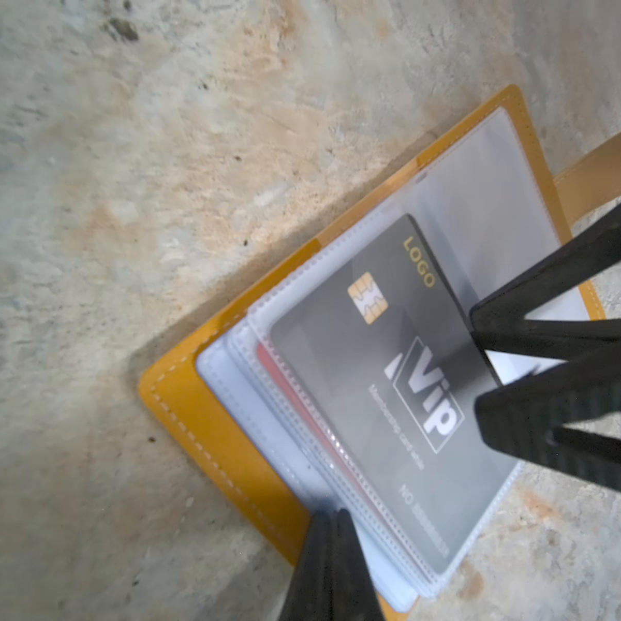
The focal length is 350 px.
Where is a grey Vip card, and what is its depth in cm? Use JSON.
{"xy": [386, 360], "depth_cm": 9.6}
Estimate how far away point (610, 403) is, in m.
0.067
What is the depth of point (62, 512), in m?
0.075
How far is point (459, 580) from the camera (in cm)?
12.3
